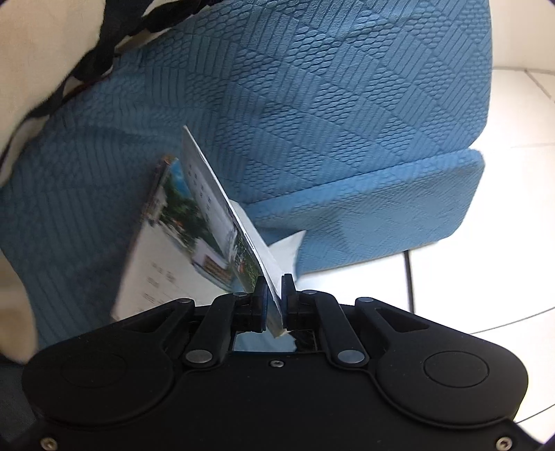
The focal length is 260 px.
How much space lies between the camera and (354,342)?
0.216ft

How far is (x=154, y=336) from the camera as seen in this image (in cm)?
6.5

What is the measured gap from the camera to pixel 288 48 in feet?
0.96

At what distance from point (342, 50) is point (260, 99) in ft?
0.47

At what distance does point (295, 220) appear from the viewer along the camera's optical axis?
21.88 inches

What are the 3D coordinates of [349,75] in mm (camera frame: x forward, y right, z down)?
(327, 107, -215)

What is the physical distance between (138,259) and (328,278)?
2.426ft

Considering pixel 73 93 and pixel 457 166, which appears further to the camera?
pixel 457 166

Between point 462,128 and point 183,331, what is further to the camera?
point 462,128

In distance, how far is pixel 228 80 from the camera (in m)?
0.34

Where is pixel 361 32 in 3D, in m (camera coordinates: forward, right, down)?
(0.269, 0.115, -0.257)

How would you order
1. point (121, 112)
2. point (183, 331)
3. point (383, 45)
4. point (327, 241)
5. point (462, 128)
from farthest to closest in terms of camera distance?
point (327, 241)
point (462, 128)
point (383, 45)
point (121, 112)
point (183, 331)

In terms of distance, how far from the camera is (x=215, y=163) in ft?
1.47

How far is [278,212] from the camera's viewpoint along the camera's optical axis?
0.52 m

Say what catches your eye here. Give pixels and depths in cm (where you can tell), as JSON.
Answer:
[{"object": "photo cover", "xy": [167, 250], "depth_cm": 25.7}, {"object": "thin photo booklet", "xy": [222, 201]}, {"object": "blue sofa seat", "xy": [312, 104], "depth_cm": 36.9}]

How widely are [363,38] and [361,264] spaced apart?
0.71m

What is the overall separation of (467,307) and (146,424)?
2.951ft

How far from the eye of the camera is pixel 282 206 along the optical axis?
52.0 centimetres
